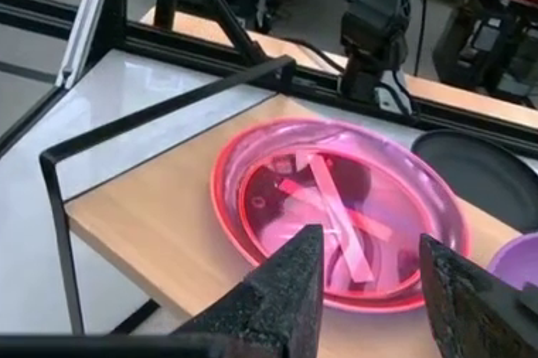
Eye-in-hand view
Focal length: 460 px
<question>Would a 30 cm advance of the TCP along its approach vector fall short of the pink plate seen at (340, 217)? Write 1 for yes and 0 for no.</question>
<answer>0</answer>
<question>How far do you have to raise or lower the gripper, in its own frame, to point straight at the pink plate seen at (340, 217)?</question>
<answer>down by 7.0 cm</answer>
